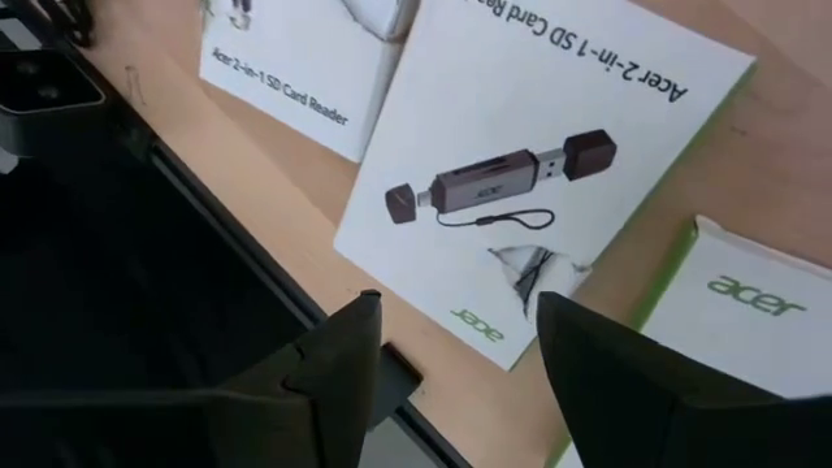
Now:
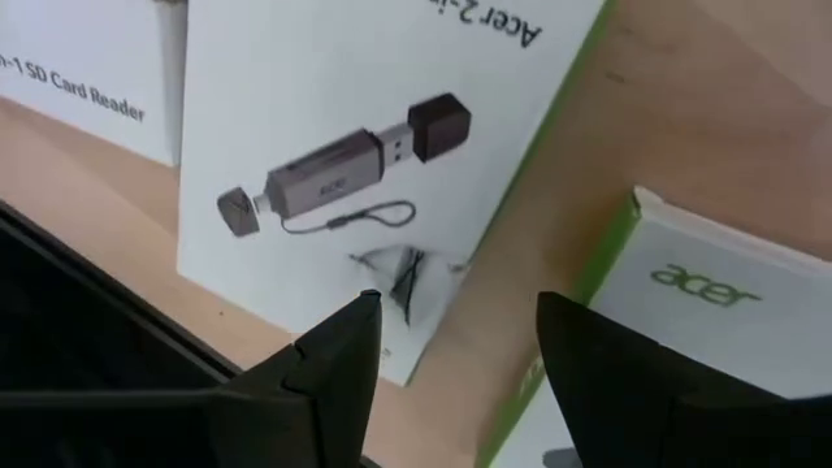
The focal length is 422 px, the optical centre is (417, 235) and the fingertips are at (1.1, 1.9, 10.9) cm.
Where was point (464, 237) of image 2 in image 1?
[593, 244]
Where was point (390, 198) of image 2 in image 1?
[535, 206]
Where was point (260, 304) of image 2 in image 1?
[397, 283]
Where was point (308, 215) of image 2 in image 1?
[462, 212]
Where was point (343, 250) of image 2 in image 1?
[484, 244]
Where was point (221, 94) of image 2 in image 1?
[414, 112]
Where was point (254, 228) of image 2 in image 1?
[411, 217]
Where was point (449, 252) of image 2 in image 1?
[575, 255]
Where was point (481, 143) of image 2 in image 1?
[621, 171]
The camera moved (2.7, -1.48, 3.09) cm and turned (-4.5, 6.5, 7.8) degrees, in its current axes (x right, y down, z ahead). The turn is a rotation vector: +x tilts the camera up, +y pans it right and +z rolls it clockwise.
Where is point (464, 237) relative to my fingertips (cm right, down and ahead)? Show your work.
Same point in image 1: (593, 244)
Lens distortion: small
Corrected for the turn = (593, 244) rotated by (4.5, -6.5, -7.8) degrees = (537, 191)
Disparity in x = 537 − 464 = 73 px
Pixels from centre = 537 − 417 = 120 px
Depth = (focal length × move right − pixels from centre × move ahead) / disparity = (422 × 2.7 − 120 × 3.09) / 73 = (1139.4 − 370.8) / 73 = 768.6 / 73 = 10.5 cm
Right of the camera = (x − centre x) × depth / focal length = (464 − 417) × 10.5 / 422 = 1.2 cm
Down from the camera = (y − centre y) × depth / focal length = (237 − 235) × 10.5 / 422 = 0.0 cm
From the fingertips = (right, down, depth) − fingertips = (1.2, 0.0, 10.5) − (1.1, 1.9, 10.9) = (0.1, -1.9, -0.4) cm
Between the fingers? no
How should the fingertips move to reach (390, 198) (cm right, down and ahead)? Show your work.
Same point in image 1: (535, 206)
Lens distortion: small
Corrected for the turn = (535, 206) rotated by (4.5, -6.5, -7.8) degrees = (479, 161)
Disparity in x = 479 − 390 = 89 px
Pixels from centre = 479 − 417 = 62 px
Depth = (focal length × move right − pixels from centre × move ahead) / disparity = (422 × 2.7 − 62 × 3.09) / 89 = (1139.4 − 191.58) / 89 = 947.82 / 89 = 10.6 cm
Right of the camera = (x − centre x) × depth / focal length = (390 − 417) × 10.6 / 422 = -0.7 cm
Down from the camera = (y − centre y) × depth / focal length = (198 − 235) × 10.6 / 422 = -0.9 cm
From the fingertips = (right, down, depth) − fingertips = (-0.7, -0.9, 10.6) − (1.1, 1.9, 10.9) = (-1.8, -2.8, -0.3) cm
Between the fingers? no
